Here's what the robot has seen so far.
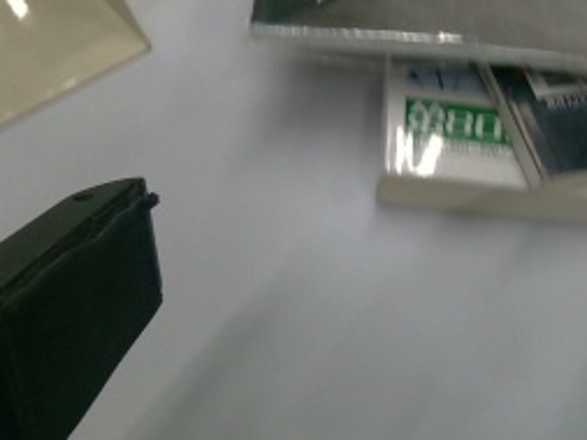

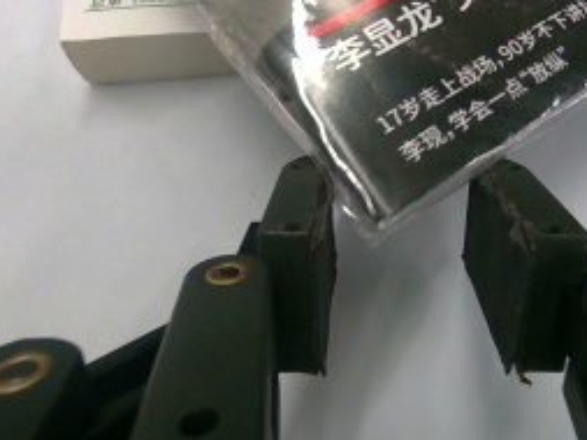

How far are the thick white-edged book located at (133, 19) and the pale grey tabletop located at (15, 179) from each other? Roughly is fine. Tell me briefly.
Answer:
5cm
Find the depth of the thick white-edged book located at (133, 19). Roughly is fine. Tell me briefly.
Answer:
12cm from the camera.
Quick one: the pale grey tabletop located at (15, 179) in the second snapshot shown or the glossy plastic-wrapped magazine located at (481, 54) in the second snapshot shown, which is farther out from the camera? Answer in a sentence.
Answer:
The pale grey tabletop is more distant.
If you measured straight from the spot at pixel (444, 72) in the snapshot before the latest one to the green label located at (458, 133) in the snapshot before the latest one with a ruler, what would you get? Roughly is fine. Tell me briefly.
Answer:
Close to 2cm.
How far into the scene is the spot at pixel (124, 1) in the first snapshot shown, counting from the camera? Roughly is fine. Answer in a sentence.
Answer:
Its depth is about 17cm.
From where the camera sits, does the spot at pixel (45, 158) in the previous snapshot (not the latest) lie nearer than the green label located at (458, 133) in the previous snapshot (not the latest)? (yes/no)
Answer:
No.
